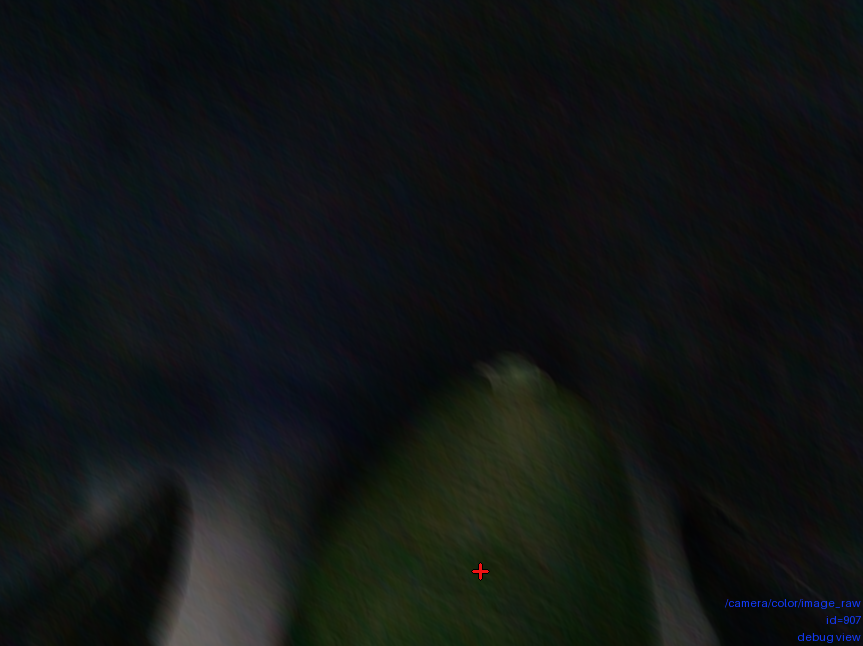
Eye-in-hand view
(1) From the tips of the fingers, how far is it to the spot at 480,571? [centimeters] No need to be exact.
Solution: Something like 3 cm.
